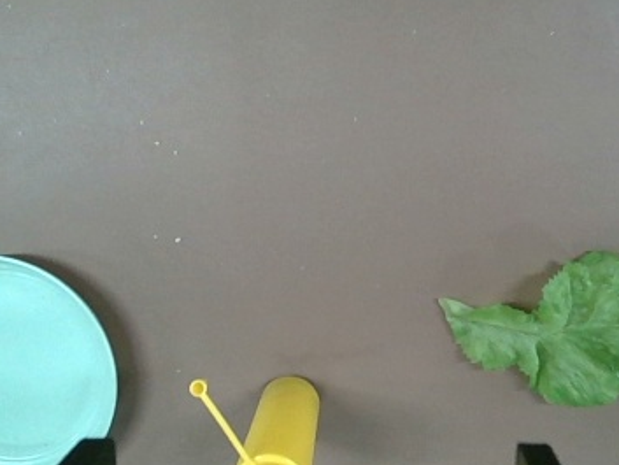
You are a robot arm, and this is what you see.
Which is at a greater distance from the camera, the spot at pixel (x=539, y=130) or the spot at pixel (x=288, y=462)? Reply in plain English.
The farther one is the spot at pixel (x=539, y=130).
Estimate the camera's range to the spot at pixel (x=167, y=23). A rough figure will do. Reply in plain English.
521 millimeters from the camera.
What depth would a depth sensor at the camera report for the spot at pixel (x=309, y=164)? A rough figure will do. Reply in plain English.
It's 524 millimeters away.
